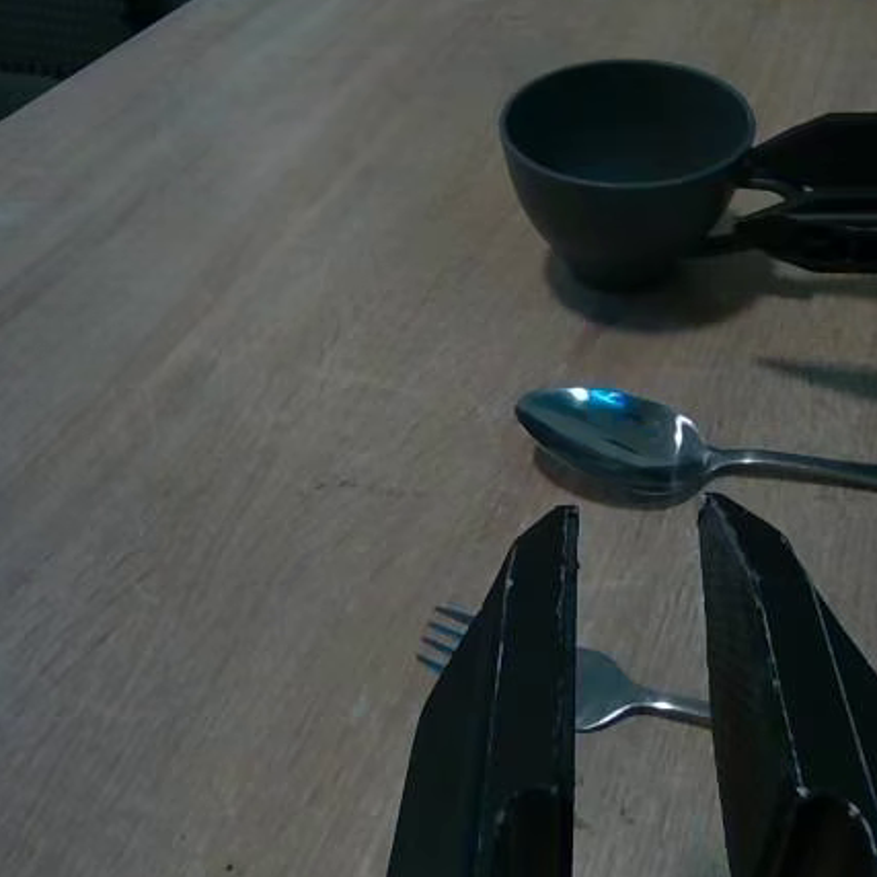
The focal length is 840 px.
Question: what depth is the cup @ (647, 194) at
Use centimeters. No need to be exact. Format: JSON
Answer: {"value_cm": 30}

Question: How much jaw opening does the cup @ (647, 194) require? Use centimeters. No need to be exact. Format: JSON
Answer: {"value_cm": 10}

